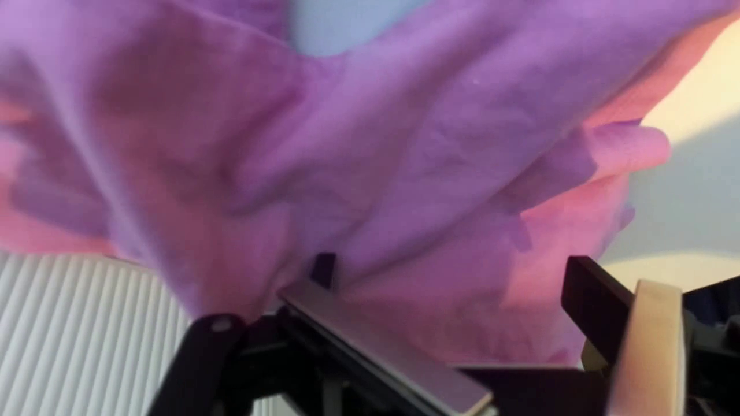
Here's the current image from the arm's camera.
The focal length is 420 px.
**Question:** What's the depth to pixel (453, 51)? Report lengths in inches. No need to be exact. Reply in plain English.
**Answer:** The depth of pixel (453, 51) is 5 inches.

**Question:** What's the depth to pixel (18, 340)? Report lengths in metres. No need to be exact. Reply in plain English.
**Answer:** From where the picture was taken, pixel (18, 340) is about 0.20 metres away.

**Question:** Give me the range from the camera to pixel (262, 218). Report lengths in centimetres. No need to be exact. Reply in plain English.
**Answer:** Pixel (262, 218) is at a depth of 15 centimetres.

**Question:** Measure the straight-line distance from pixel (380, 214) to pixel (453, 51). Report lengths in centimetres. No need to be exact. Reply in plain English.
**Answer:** The actual distance between pixel (380, 214) and pixel (453, 51) is close to 6 centimetres.

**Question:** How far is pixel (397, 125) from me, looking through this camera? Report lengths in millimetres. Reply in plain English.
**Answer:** From the lens, pixel (397, 125) is about 141 millimetres away.

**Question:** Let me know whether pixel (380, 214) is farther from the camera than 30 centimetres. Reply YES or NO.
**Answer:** NO

